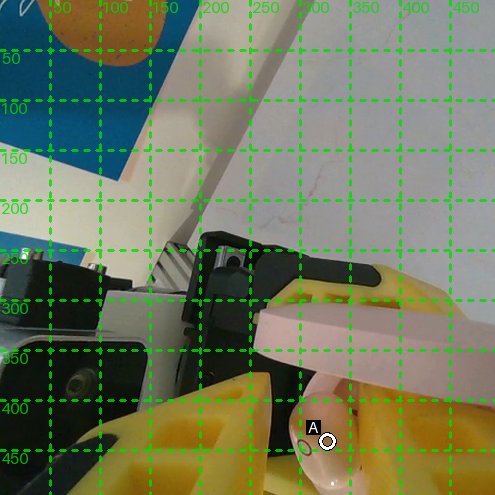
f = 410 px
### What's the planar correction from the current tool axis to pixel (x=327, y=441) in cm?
0.3 cm right, 1.5 cm down.

